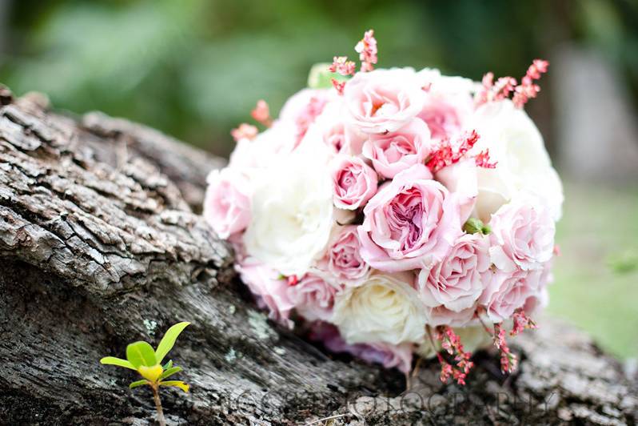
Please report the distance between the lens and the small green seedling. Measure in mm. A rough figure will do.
Relative to the camera, the small green seedling sits at a depth of 530 mm.
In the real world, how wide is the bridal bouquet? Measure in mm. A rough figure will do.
To fit around the bridal bouquet, the fingers should spread 242 mm.
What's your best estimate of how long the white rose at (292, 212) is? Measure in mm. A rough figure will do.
A ruler laid along the white rose at (292, 212) would read about 91 mm.
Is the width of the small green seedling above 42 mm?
yes
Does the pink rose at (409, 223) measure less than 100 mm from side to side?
yes
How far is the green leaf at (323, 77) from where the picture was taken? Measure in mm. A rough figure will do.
The distance between the lens and the green leaf at (323, 77) is 665 mm.
